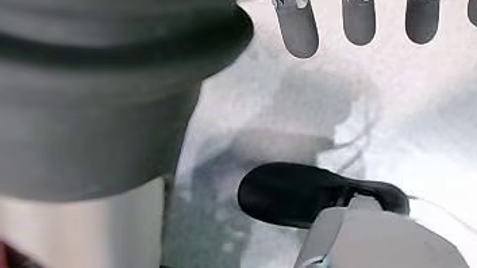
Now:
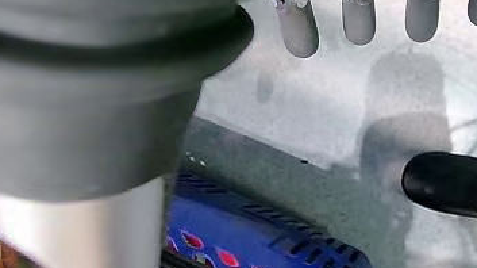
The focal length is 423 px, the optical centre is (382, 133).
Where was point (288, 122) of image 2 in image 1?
hidden
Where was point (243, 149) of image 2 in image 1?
hidden
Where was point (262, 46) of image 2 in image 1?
hidden
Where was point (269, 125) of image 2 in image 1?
hidden
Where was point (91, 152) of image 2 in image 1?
on the gripper
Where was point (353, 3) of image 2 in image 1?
on the gripper
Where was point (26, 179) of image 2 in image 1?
on the gripper
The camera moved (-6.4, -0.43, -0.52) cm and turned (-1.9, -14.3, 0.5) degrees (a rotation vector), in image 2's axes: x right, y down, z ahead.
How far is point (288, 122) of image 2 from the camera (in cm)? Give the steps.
In image 1: hidden, so can't triangulate
Depth by eye: about 53.7 cm
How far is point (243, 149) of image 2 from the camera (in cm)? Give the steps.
In image 1: hidden, so can't triangulate
Depth by eye: about 54.1 cm
